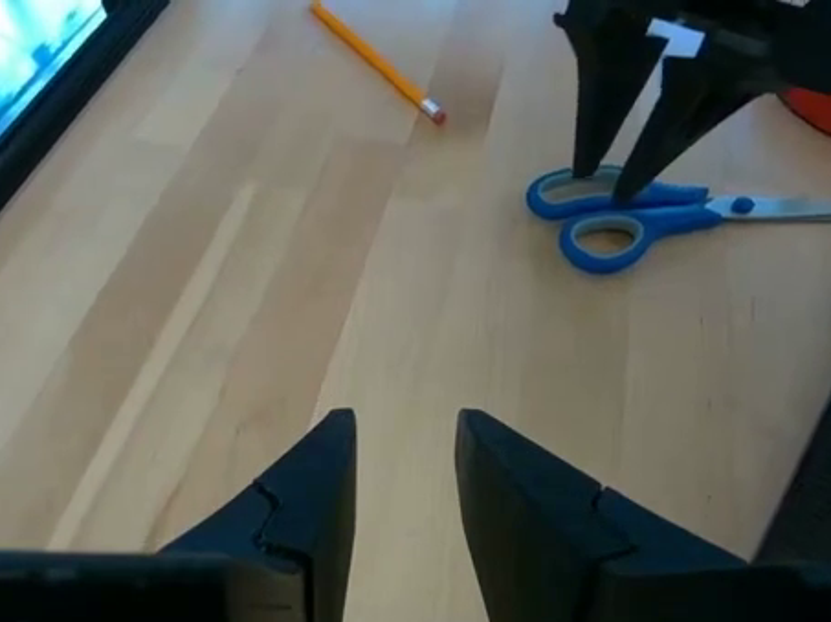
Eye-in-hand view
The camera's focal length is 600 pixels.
Reading the objects left to right like words in a sentence, does the pencil at (378, 63) come before or after the scissors at (672, 210)?
=> Before.
Suppose a haze effect is added that grows stronger toward the top of the picture; which of the pencil at (378, 63) or the scissors at (672, 210) looks hazier?
=> The pencil.
To drag the scissors at (672, 210) toward the centre of the photo, which way should it be pulled, left or right?
=> Left.
